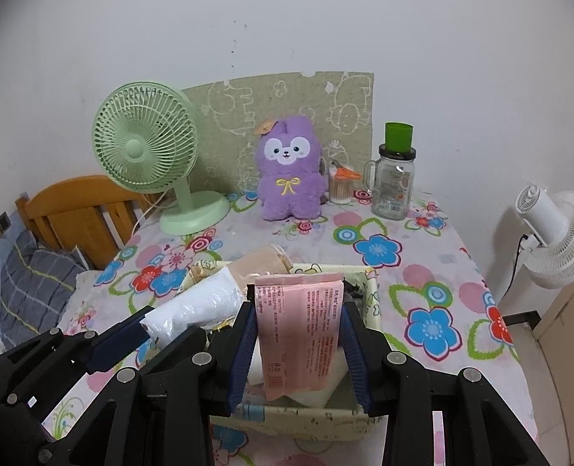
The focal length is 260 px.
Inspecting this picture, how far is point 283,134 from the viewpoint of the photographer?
503mm

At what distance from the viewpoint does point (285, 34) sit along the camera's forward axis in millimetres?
423

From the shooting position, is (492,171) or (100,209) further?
(100,209)

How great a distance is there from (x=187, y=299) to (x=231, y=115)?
0.520m

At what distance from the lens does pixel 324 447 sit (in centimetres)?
18.1

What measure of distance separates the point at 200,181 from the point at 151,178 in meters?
0.241

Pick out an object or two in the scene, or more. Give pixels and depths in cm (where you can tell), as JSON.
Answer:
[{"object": "pink packet", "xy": [297, 326], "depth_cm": 11.3}, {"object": "white fan", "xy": [559, 230]}, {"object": "white roll", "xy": [200, 305], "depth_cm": 13.0}]

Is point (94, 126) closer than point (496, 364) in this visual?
No

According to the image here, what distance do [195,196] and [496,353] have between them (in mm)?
672

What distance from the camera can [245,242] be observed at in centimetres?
46.8

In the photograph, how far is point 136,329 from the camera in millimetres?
117

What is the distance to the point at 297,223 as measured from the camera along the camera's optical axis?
0.502 meters

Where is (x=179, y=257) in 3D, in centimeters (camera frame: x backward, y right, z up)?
(-45.1, -20.2, -4.4)

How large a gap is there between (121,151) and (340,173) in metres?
0.413

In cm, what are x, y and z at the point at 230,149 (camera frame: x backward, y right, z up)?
(-59.0, -13.8, 20.2)

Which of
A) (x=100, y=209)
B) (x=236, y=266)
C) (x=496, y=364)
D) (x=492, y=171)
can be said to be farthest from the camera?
(x=100, y=209)

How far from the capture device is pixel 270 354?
118 millimetres

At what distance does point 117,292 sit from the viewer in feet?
1.253
